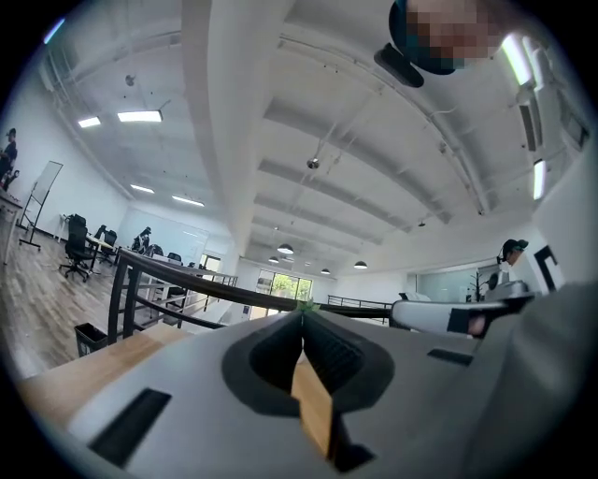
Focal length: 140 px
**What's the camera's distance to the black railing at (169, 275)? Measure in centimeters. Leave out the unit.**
60.7

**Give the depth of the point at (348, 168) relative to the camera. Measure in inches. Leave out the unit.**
113.3

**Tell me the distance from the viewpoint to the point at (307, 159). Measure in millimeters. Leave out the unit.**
2877

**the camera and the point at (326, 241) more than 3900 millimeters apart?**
yes

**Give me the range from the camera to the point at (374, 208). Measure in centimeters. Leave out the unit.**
401.0

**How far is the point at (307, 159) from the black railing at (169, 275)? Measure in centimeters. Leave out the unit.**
316.5

